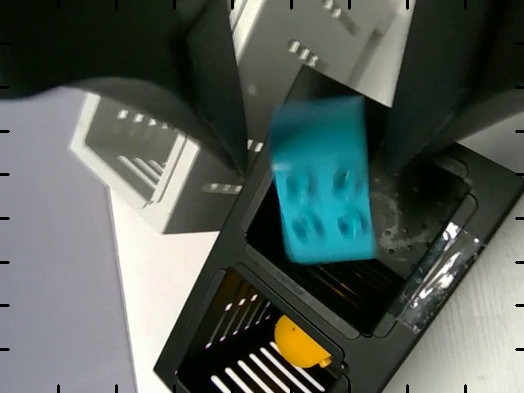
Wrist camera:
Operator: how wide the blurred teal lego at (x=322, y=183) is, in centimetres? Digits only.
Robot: 3.2
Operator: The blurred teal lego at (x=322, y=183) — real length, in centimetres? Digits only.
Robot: 6.1
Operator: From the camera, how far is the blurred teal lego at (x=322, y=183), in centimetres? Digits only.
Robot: 13.4
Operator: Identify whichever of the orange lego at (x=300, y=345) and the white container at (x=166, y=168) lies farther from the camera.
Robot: orange lego
